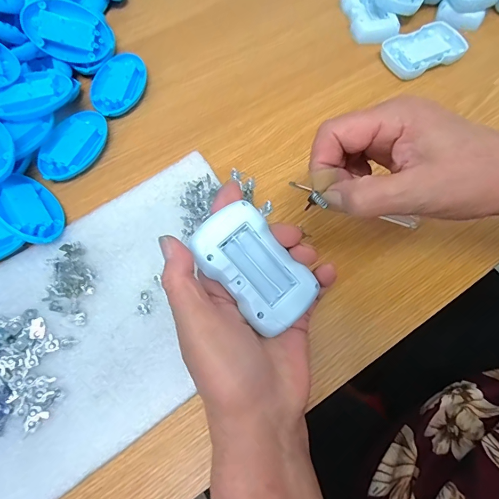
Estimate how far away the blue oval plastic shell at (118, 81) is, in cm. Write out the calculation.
Edge pixels: (118, 54), (118, 116)
Physical size: about 6.9 cm
Size in the image = 116 - 54 = 62 px
Focal length: about 370 px
Depth = focal length * physical size / size in the image = 370 * 6.9 / 62 = 41.2 cm
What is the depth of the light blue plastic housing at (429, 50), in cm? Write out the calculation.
Edge pixels: (384, 65), (461, 34)
Physical size: about 9.4 cm
Size in the image = sqrt((461 - 384)^2 + (65 - 34)^2) = 83 px
Depth = focal length * physical size / size in the image = 370 * 9.4 / 83 = 41.9 cm
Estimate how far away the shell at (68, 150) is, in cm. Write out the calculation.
Edge pixels: (42, 177), (103, 116)
Physical size: about 8.6 cm
Size in the image = sqrt((103 - 42)^2 + (177 - 116)^2) = 86 px
Depth = focal length * physical size / size in the image = 370 * 8.6 / 86 = 37.0 cm
